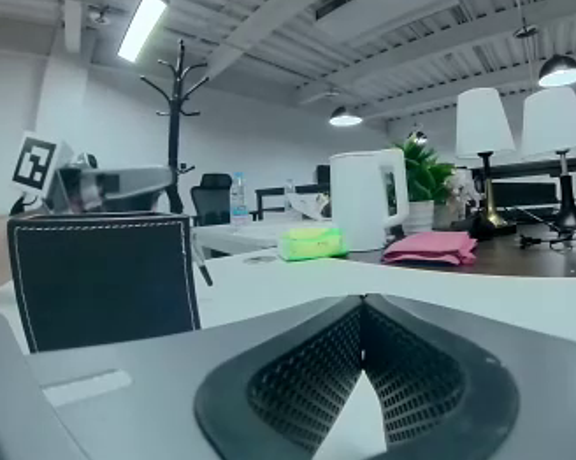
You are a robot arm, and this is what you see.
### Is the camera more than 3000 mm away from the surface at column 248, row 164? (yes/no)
Yes.

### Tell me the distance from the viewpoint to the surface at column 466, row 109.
Roughly 53.5 cm.

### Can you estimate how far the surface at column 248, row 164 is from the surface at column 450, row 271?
Roughly 442.5 cm.

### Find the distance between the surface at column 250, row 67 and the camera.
Roughly 406.5 cm.

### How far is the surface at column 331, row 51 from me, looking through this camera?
Roughly 348.6 cm.

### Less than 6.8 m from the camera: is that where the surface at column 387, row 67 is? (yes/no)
Yes.

